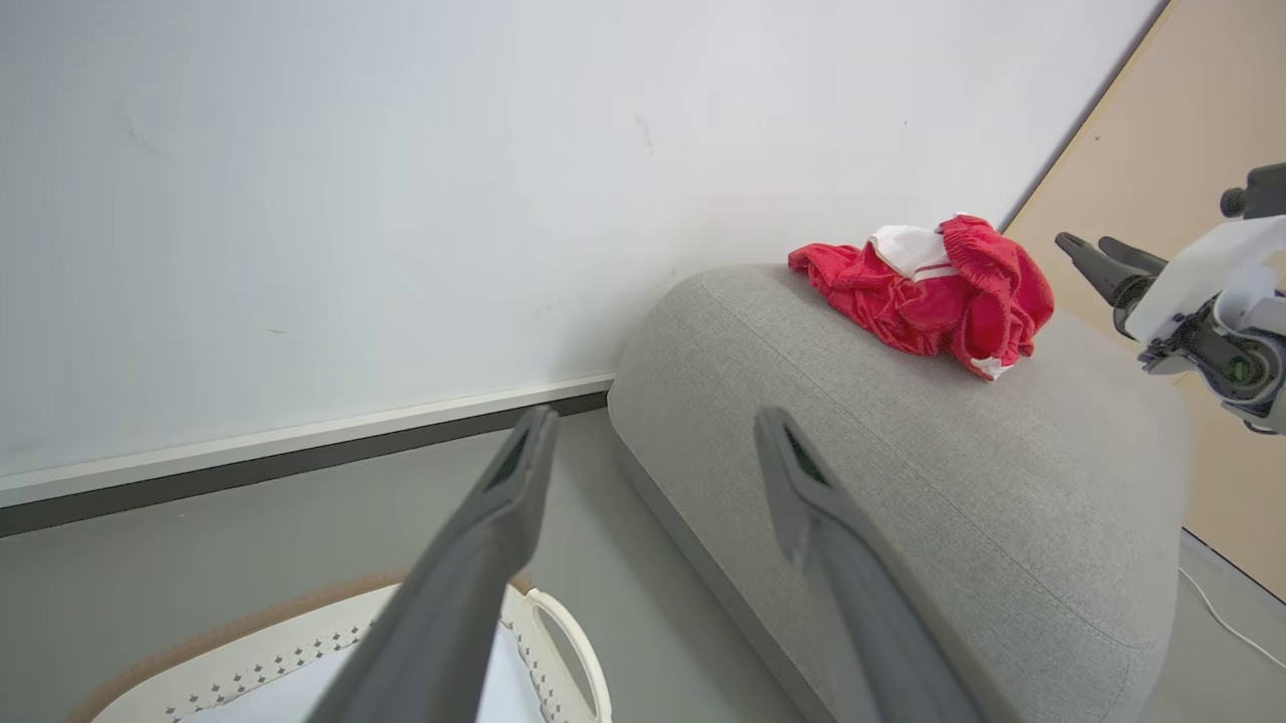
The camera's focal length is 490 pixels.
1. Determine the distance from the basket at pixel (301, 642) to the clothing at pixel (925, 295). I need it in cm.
58.5 cm
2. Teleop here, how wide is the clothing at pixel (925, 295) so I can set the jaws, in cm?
13.1 cm
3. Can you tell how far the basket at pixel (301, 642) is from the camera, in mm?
337 mm
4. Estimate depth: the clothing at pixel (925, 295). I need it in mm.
457 mm
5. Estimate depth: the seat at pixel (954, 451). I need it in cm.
40.3 cm
